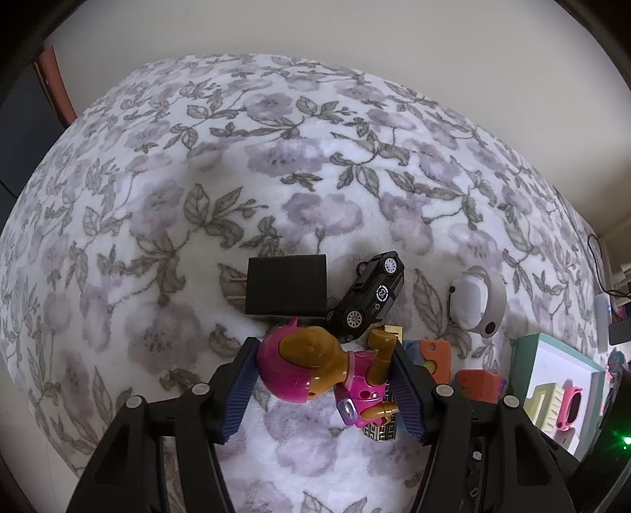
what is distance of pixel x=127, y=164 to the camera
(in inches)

7.7 inches

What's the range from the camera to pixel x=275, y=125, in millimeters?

229 millimeters

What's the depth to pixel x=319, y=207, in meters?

0.198 meters

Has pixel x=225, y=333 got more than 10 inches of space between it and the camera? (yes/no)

no

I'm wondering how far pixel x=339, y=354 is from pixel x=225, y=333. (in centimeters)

9.4 centimeters

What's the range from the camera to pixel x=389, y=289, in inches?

6.0 inches

